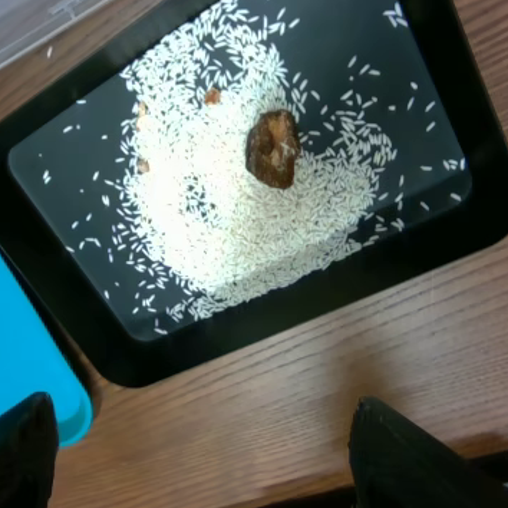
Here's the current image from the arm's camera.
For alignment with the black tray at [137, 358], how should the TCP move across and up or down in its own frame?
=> left by 1.9 in / down by 5.5 in
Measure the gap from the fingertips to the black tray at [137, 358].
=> 9.9 in
